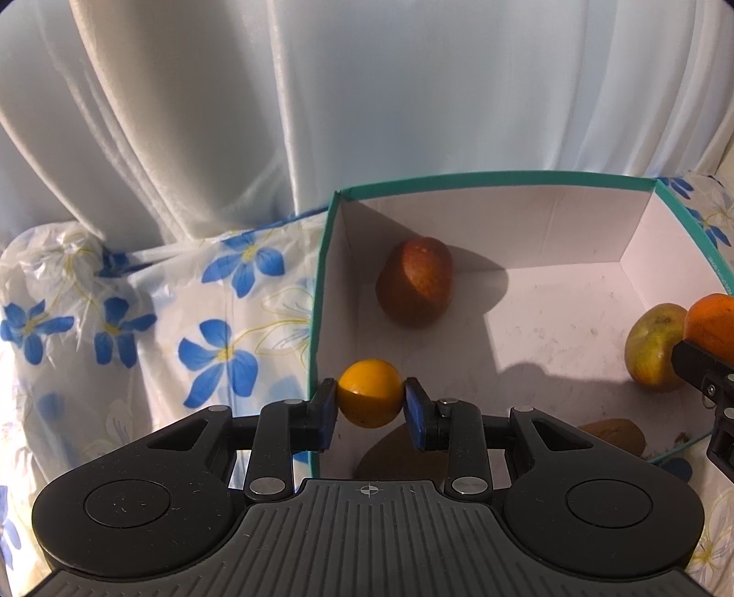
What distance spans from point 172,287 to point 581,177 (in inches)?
16.02

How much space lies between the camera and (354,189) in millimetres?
228

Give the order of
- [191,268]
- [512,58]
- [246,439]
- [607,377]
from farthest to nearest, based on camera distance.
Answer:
[191,268] > [512,58] > [607,377] > [246,439]

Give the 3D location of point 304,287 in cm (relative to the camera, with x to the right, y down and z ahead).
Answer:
(-5.7, -1.5, 31.4)

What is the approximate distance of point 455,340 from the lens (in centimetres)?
26.3

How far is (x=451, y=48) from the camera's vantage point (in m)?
0.233

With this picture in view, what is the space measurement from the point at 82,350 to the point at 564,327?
444 millimetres

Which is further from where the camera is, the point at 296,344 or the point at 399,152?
the point at 399,152

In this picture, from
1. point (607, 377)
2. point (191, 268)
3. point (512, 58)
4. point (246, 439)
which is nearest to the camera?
point (246, 439)

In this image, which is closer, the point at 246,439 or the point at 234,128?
the point at 246,439

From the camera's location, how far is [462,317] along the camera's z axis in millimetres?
274

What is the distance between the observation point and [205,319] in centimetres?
31.5

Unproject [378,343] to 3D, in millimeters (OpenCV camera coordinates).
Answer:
(9, 31, 272)

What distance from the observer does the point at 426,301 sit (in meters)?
0.233

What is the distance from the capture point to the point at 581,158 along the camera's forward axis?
34.1 centimetres

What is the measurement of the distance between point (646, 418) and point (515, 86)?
1.057ft

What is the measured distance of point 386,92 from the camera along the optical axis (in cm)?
25.9

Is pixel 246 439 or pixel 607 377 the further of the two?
pixel 607 377

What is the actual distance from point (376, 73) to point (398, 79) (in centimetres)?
2.1

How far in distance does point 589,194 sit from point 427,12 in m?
0.199

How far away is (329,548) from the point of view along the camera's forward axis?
4.5cm

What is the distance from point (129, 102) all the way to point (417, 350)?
1.054ft

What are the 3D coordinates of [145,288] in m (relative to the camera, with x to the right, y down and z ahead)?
(-0.251, -0.018, 0.331)
